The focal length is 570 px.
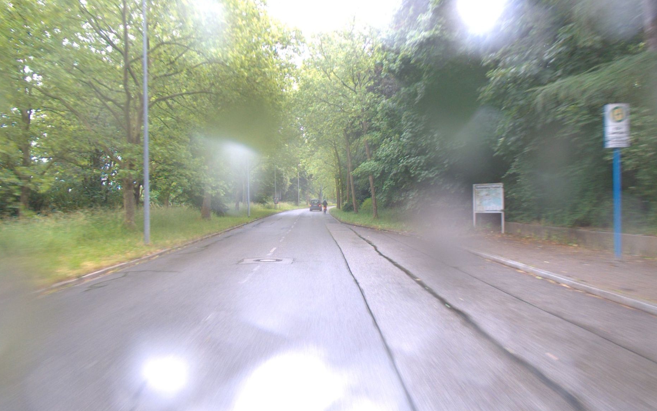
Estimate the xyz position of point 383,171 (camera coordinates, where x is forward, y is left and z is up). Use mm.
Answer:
(33430, -3203, 1892)

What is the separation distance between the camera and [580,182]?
1600cm

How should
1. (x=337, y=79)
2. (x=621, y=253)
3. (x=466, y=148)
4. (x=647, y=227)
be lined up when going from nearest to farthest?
(x=621, y=253) → (x=647, y=227) → (x=466, y=148) → (x=337, y=79)

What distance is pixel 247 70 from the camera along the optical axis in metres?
24.2

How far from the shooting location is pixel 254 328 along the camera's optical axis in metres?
7.09

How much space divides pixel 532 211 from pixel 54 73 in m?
17.2

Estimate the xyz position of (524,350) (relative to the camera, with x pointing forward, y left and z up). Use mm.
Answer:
(6164, -2104, -1481)

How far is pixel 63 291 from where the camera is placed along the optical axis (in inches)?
413

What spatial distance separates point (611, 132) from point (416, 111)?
52.9ft

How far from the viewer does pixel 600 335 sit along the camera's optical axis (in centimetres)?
657

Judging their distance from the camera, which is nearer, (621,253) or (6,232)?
(621,253)

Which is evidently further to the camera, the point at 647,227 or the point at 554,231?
the point at 554,231

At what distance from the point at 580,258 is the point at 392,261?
184 inches

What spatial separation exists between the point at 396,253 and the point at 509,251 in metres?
3.45

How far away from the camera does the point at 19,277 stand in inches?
430

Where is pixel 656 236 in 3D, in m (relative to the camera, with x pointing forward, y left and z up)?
(12.81, -7.35, -0.65)

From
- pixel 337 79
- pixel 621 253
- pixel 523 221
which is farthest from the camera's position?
pixel 337 79

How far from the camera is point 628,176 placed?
49.9 feet

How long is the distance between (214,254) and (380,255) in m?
5.06

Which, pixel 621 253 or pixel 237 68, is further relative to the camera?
pixel 237 68

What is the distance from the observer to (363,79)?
3821 cm

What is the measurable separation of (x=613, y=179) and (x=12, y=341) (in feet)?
47.5

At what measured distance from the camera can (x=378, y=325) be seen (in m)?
7.22
